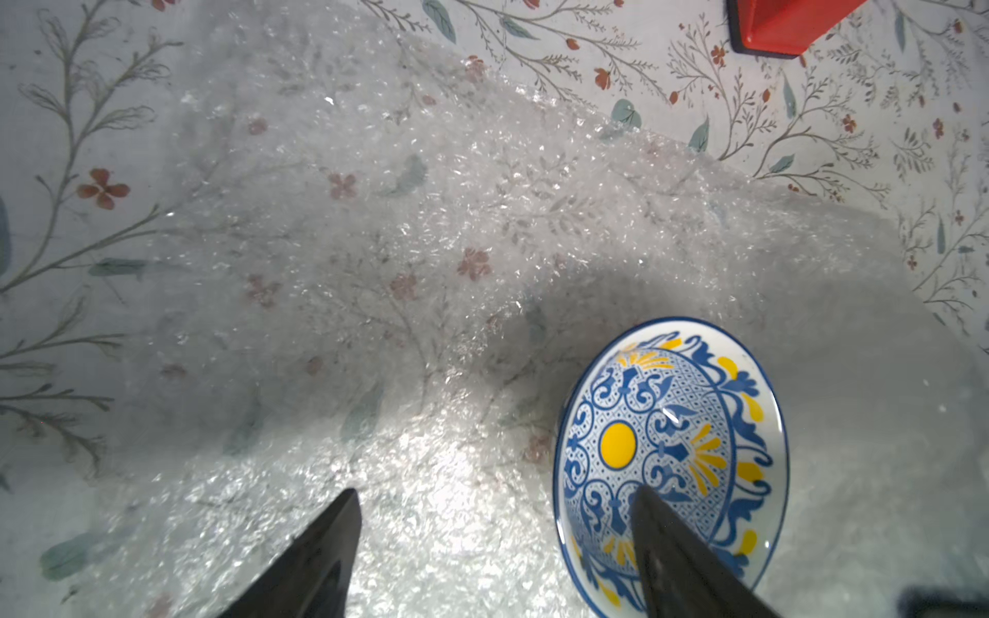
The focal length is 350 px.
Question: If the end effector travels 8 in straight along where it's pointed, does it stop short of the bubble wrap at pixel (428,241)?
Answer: no

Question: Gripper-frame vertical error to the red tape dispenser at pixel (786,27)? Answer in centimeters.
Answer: 13.8 cm up

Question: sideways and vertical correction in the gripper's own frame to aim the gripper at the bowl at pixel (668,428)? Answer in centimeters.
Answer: 9.7 cm right / 5.4 cm down

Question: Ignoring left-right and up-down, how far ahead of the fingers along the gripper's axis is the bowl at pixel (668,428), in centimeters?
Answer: 8.0 cm

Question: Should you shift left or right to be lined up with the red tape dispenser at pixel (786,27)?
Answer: right

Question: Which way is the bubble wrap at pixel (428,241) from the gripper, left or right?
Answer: left

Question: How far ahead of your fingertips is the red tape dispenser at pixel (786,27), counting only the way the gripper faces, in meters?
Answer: 0.207 m

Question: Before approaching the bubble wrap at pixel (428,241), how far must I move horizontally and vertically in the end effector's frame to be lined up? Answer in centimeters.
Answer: 3.2 cm left / 3.9 cm up

